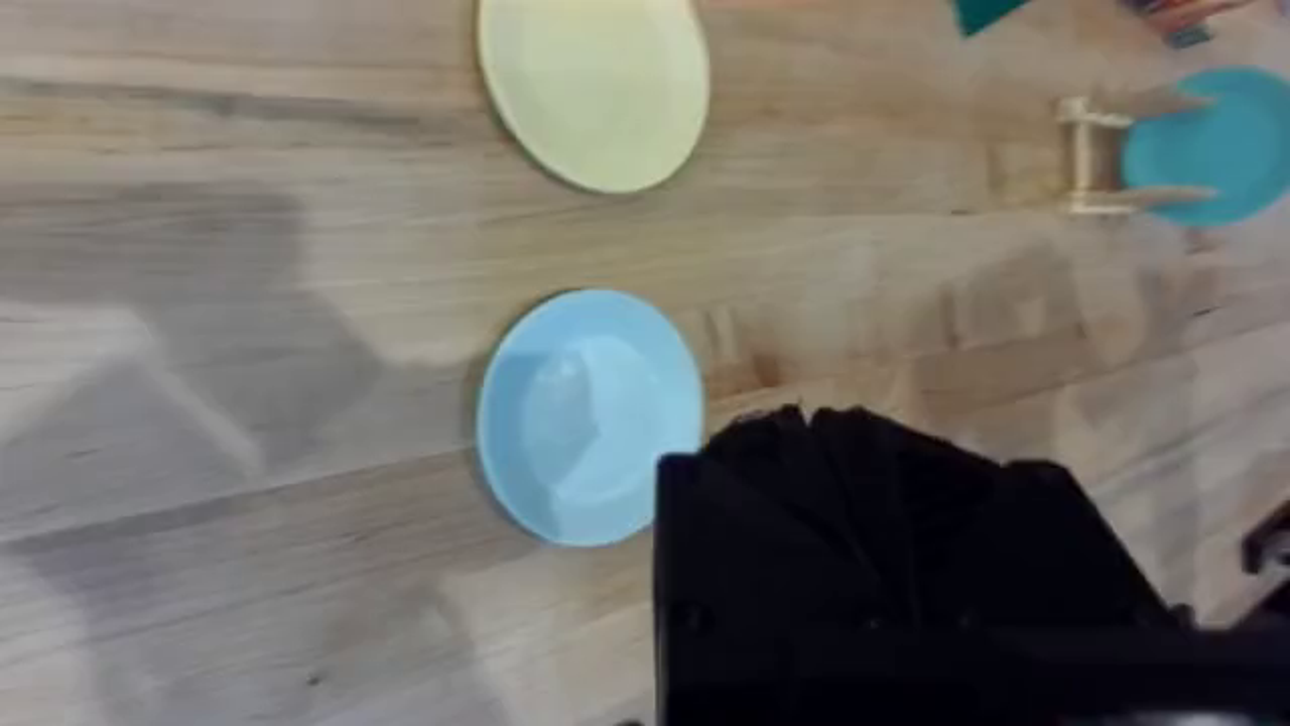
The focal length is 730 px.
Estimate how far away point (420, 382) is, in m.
0.291
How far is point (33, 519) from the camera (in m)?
0.227
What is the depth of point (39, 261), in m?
0.224
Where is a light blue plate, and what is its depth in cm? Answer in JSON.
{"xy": [585, 412], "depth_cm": 32.9}
